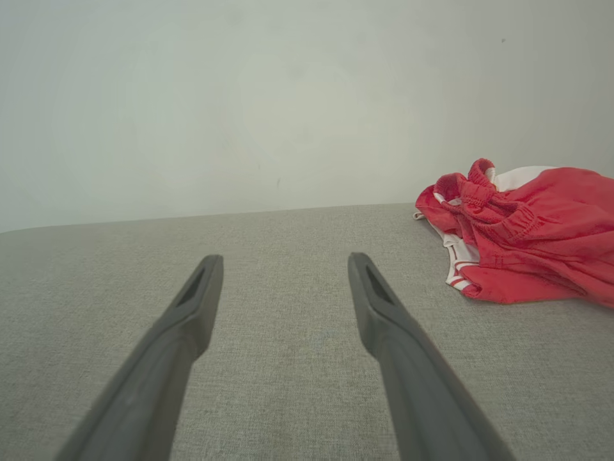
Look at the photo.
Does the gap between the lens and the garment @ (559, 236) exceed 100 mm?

yes

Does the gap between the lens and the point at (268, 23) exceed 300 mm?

yes

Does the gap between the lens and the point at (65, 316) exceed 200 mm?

yes

